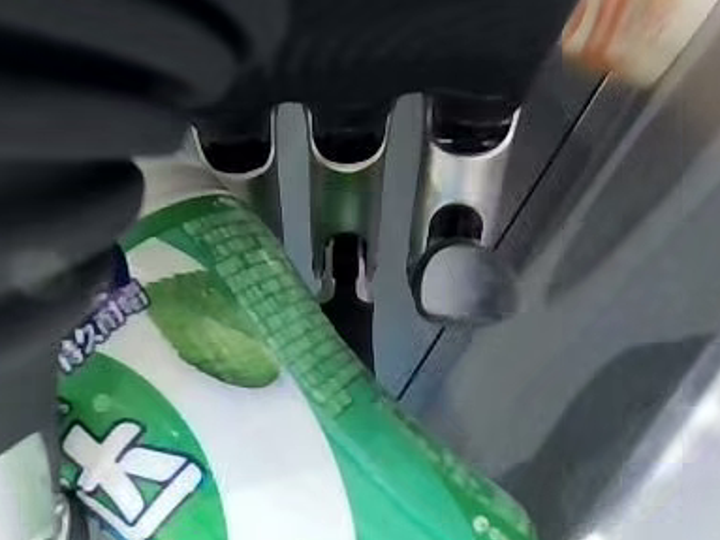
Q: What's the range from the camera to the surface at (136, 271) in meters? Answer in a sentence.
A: The surface at (136, 271) sits about 0.087 m away.
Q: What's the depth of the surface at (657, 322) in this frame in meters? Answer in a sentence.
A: It's roughly 0.180 m from the lens.
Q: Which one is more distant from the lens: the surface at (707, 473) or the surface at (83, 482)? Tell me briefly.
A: Looks like the surface at (707, 473).
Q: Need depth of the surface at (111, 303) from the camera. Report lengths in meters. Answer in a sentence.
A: The camera is 0.084 m from the surface at (111, 303).
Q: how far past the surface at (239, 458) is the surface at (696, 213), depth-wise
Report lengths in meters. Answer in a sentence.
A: My estimate is 0.128 m.
